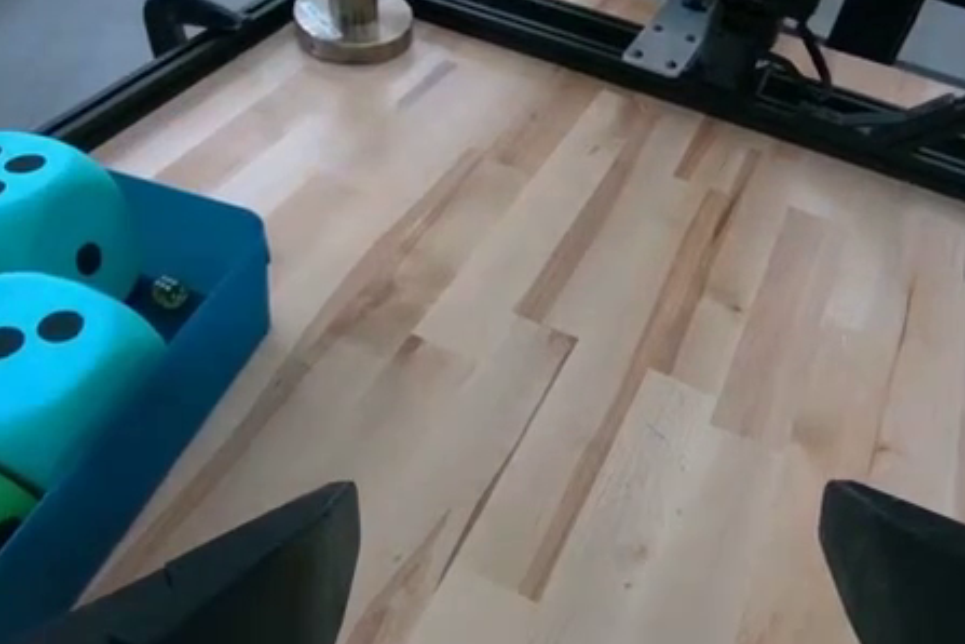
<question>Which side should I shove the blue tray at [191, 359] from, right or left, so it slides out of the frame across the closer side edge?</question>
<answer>right</answer>
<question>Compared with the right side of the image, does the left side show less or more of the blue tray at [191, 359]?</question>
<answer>more</answer>
